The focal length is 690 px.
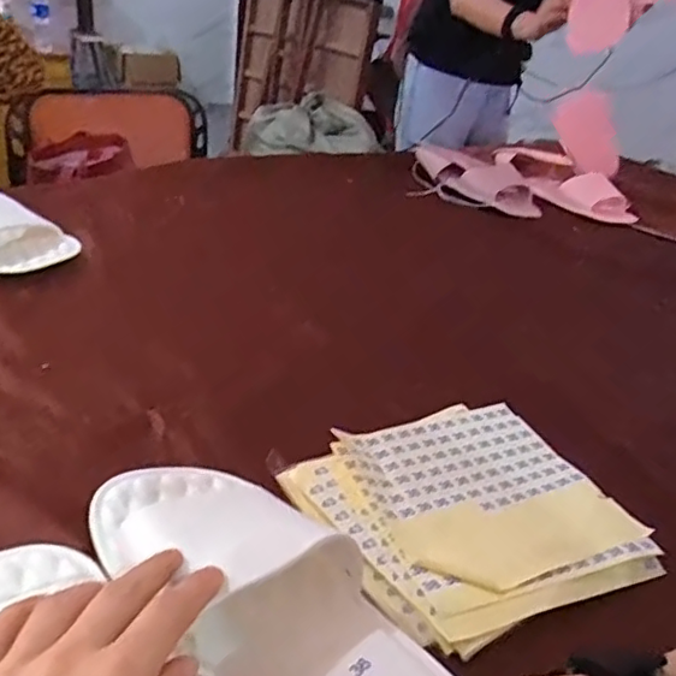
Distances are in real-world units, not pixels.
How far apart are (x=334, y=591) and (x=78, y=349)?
329 mm

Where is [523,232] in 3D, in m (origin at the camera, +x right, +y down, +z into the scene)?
(0.312, -0.177, 1.161)

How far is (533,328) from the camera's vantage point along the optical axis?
4.239 ft

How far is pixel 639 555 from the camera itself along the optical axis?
437mm

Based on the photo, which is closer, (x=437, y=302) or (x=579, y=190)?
(x=579, y=190)

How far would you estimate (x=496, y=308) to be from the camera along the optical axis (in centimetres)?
128.4

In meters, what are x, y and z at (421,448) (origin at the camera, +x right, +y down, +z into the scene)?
(0.062, 0.082, 0.513)

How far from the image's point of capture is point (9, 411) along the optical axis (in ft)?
1.623

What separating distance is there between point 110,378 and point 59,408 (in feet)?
0.170

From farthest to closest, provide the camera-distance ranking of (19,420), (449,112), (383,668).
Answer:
(449,112), (19,420), (383,668)

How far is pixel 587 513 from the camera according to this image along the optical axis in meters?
0.471

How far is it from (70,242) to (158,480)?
39.3 cm

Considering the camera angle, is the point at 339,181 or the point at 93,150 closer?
the point at 339,181

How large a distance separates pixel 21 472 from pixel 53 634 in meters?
0.208

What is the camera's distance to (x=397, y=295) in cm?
128.8

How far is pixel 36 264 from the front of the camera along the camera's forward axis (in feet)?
2.270

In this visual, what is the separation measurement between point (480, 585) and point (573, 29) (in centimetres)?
124.4

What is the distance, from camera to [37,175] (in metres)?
1.401

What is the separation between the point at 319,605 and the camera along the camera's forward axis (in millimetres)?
368

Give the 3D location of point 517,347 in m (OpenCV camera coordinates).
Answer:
(0.343, 0.017, 1.318)

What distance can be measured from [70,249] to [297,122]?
2.232 meters

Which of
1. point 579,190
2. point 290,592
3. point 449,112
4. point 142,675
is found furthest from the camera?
point 449,112
